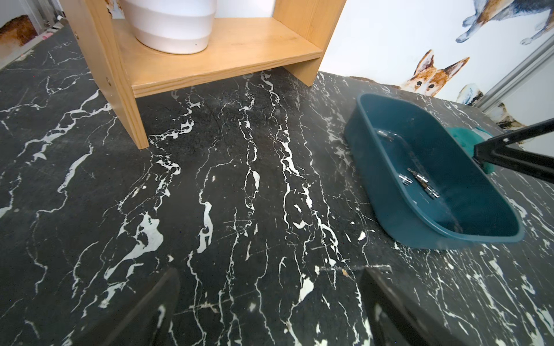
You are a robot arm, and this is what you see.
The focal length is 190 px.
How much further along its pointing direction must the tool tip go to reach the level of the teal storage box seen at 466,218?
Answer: 15.4 cm forward.
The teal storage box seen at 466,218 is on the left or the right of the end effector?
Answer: That's right.
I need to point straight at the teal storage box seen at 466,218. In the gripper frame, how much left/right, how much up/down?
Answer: It's 27.9 cm right and 9.6 cm down in the gripper's frame.
